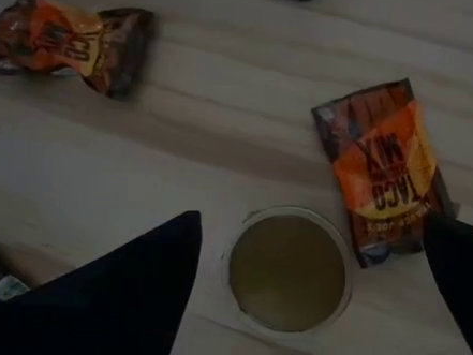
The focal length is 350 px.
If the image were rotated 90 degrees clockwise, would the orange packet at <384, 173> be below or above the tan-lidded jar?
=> below
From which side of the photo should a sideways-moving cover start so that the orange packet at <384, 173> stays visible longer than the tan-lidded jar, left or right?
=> left
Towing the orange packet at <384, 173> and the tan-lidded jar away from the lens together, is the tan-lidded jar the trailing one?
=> yes
